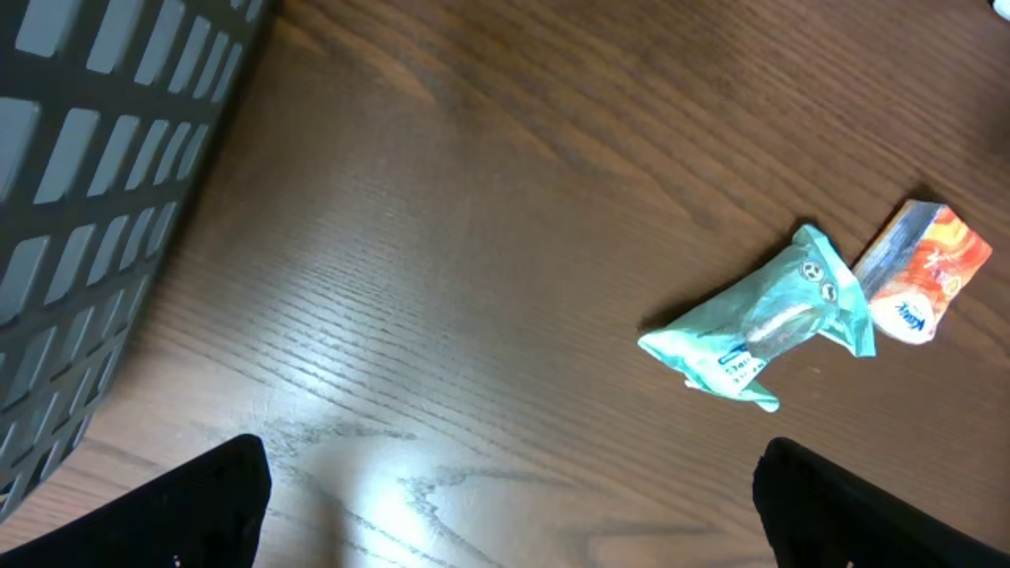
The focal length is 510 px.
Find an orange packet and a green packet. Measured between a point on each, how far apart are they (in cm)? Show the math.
Orange packet: at (927, 253), depth ≈ 30.2 cm
Green packet: at (797, 300), depth ≈ 28.1 cm
Gap in the image plane ≈ 9.4 cm
Depth gap = 30.2 − 28.1 = 2.1 cm
Straight-line distance = √(gap in the image plane² + depth gap²) = √(9.4² + 2.1²) = 9.6 cm
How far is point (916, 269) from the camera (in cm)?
30.2
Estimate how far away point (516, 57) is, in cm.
27.4
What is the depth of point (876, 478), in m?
0.36
